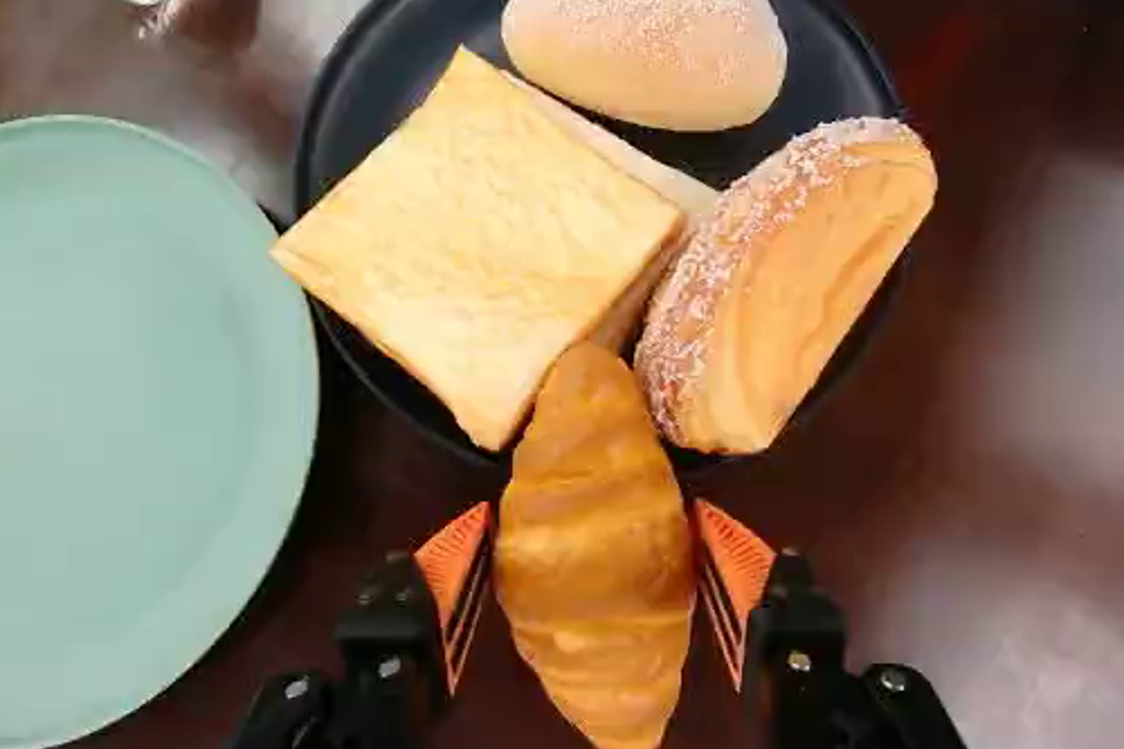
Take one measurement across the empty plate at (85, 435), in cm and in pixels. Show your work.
Actual span ~ 25.3 cm
Opposite edges: (85, 118), (85, 736)
Span in pixels = 736 - 118 = 618 px
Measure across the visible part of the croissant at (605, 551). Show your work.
Actual span ~ 6.1 cm
Opposite edges: (493, 551), (693, 551)
Span in pixels = 693 - 493 = 200 px
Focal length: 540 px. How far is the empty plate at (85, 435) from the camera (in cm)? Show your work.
Distance from the camera = focal length * actual span / span in pixels = 540 * 25.3 / 618 = 22.1 cm
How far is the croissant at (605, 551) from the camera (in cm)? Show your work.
Distance from the camera = focal length * actual span / span in pixels = 540 * 6.1 / 200 = 16.5 cm
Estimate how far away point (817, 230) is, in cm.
17.4
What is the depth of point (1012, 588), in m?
0.213
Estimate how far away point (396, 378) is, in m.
0.212
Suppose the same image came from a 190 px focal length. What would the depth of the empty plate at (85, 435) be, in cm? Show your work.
Distance from the camera = focal length * actual span / span in pixels = 190 * 25.3 / 618 = 7.8 cm
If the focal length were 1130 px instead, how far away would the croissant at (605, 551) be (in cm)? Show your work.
Distance from the camera = focal length * actual span / span in pixels = 1130 * 6.1 / 200 = 34.5 cm
